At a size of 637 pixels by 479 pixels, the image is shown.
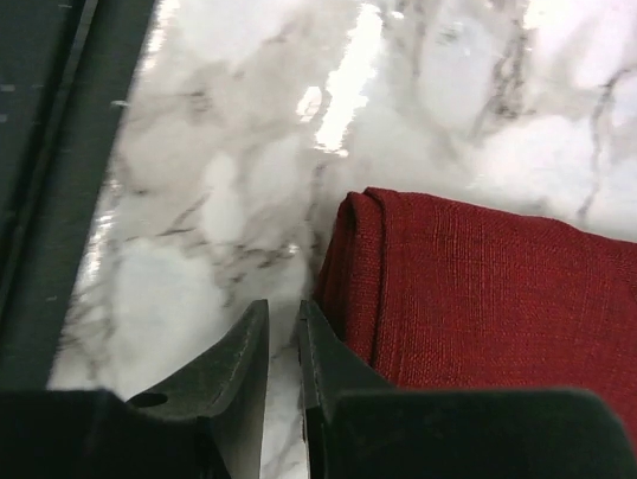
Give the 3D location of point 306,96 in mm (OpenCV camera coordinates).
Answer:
(-4, -44, 145)

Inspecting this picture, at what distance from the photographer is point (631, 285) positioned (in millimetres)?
154

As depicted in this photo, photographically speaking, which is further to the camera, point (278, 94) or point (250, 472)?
point (278, 94)

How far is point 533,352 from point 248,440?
94 millimetres

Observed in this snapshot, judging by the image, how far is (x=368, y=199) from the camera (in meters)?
0.138

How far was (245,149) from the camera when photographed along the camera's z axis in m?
0.144

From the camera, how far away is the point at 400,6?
146mm

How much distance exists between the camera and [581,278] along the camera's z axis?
149mm

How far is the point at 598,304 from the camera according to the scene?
149 millimetres

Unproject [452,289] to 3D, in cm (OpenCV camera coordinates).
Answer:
(3.9, 1.5, 13.6)

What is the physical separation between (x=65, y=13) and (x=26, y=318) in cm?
9.1

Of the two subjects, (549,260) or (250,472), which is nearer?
(250,472)

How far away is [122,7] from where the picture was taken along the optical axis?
131 mm

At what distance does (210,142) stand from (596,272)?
128mm

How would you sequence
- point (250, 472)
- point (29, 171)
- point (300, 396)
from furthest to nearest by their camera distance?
point (300, 396), point (29, 171), point (250, 472)

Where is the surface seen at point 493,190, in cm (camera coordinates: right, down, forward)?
(6.0, -1.7, 16.2)

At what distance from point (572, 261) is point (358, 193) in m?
0.072

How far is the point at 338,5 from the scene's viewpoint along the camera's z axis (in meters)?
0.142

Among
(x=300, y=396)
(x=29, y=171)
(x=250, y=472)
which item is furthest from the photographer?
(x=300, y=396)

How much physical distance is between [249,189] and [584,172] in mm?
118

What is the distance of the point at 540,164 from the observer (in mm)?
163

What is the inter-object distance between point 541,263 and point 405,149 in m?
0.055
